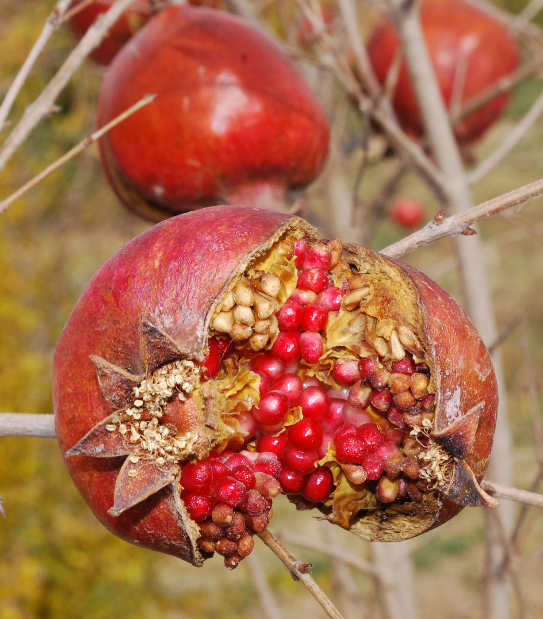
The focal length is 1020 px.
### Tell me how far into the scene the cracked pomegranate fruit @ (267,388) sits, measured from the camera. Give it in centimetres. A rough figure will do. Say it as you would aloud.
twenty-four centimetres

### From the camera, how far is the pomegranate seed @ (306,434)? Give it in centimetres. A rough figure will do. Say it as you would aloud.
twenty-three centimetres

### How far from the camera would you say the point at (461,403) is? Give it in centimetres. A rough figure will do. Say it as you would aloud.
twenty-two centimetres

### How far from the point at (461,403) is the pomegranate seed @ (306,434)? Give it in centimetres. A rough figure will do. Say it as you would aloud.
four centimetres

